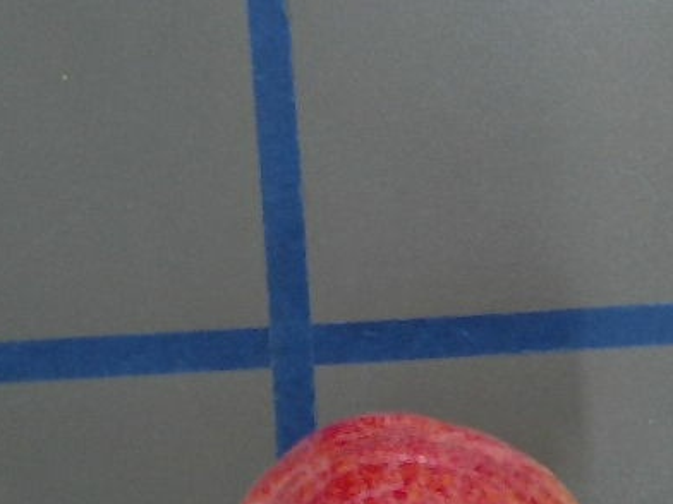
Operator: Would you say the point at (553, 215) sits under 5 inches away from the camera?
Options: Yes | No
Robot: No
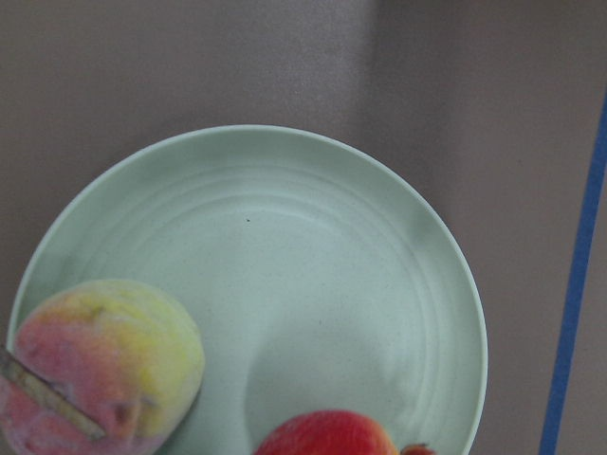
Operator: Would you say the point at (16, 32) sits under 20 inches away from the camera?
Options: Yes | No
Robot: Yes
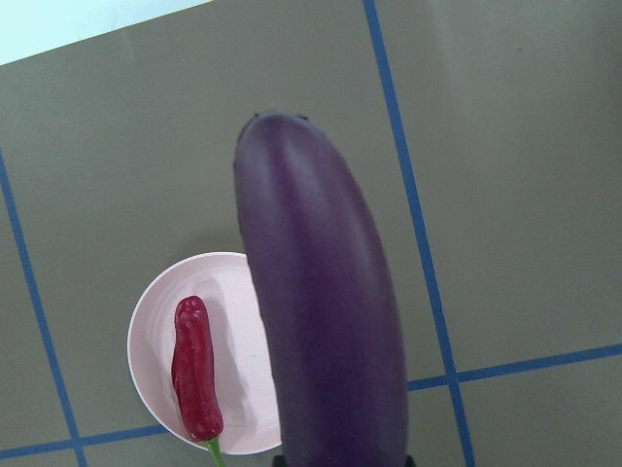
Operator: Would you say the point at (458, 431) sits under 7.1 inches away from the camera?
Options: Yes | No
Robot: No
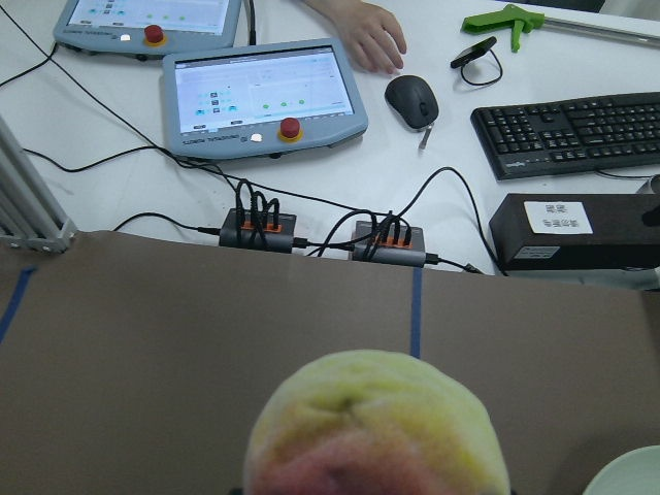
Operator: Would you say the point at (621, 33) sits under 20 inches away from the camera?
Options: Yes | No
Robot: No
